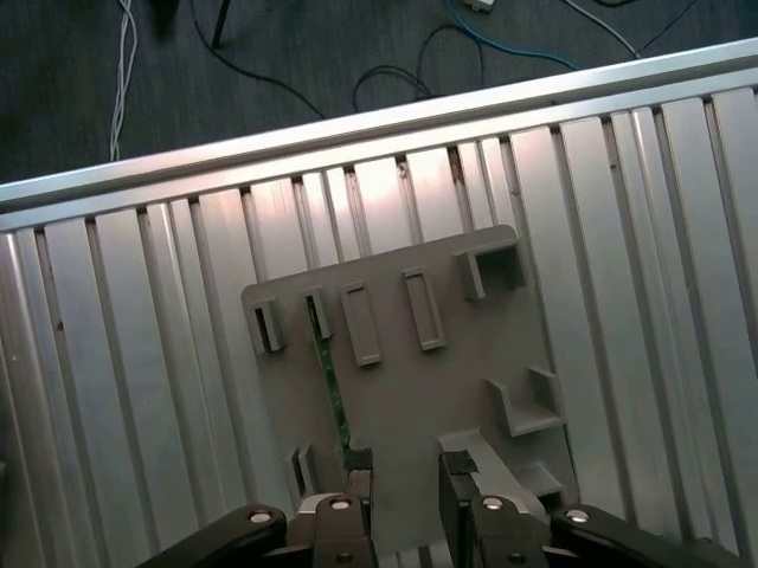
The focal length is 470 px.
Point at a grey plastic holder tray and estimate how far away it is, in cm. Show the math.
Pixel: (432, 324)
Edges: (274, 430), (548, 362)
Size in pixels = sqrt((548 - 274)^2 + (430 - 362)^2) = 282 px
Actual size: about 20.7 cm
Depth = focal length * actual size / size in pixels = 470 * 20.7 / 282 = 34.5 cm
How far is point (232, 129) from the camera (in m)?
1.192
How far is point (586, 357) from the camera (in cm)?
35.1
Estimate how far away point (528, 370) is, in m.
0.343
